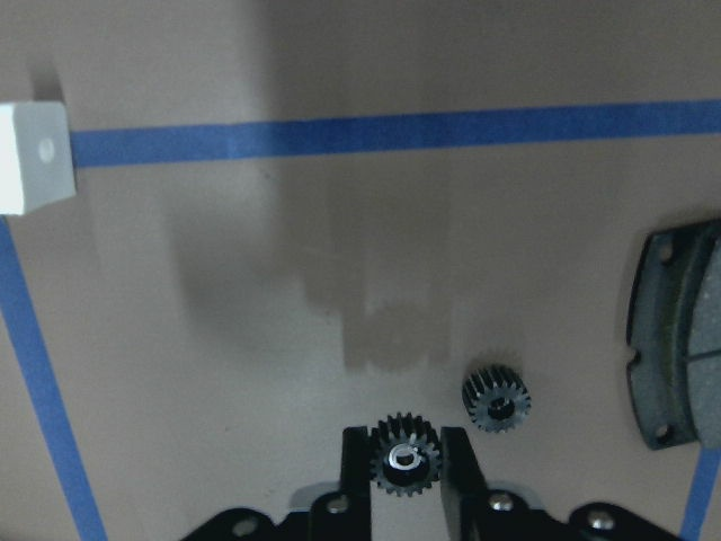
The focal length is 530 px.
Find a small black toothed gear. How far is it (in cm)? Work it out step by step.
Position in the image: (403, 440)
Endpoints: (406, 415), (406, 494)
Apparent size = 494 - 415 = 79 px
True size ~ 2.3 cm
Distance from the camera = focal length * true size / apparent size = 530 * 2.3 / 79 = 15.4 cm
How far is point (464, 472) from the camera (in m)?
0.134
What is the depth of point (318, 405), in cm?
20.8
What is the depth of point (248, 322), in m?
0.190
